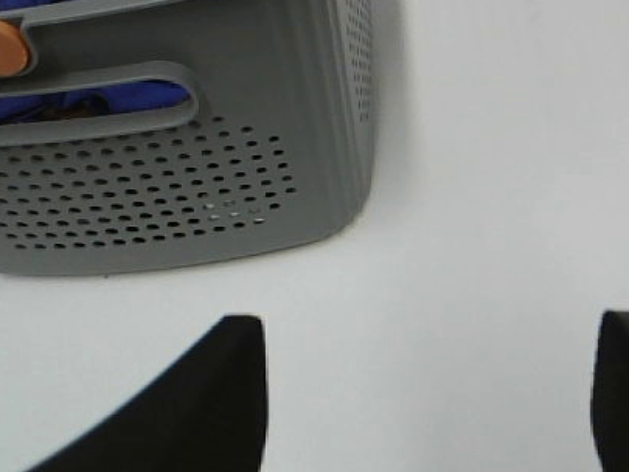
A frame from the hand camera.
(1) What direction, left or right, puts the gripper in line with the grey perforated plastic basket at (166, 185)?
Solution: left
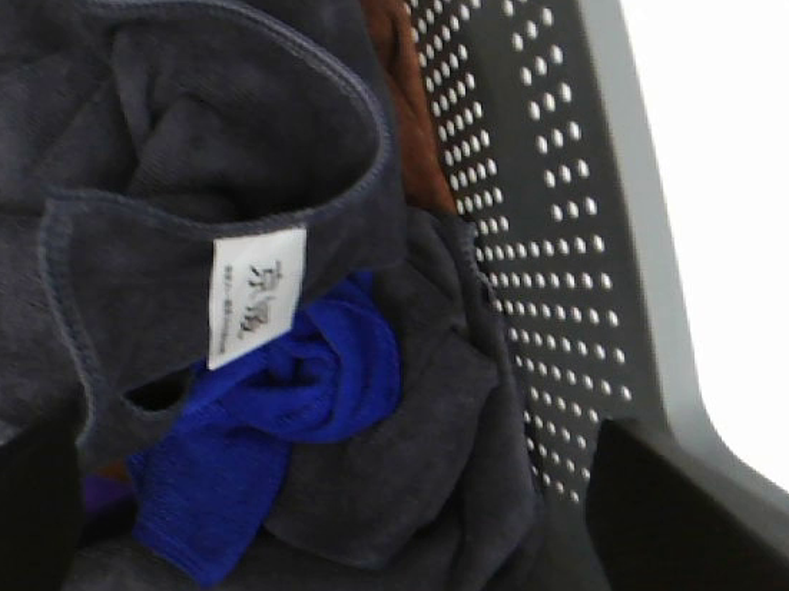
(2) What direction, left or right, puts the gripper in line with the white label at (257, 292)?
Solution: left
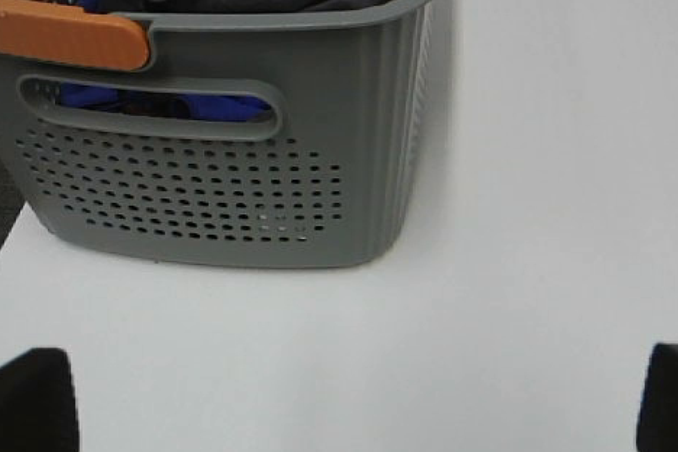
(3) What direction, left or right, puts the gripper in line with the grey perforated basket at (219, 170)?
Solution: left
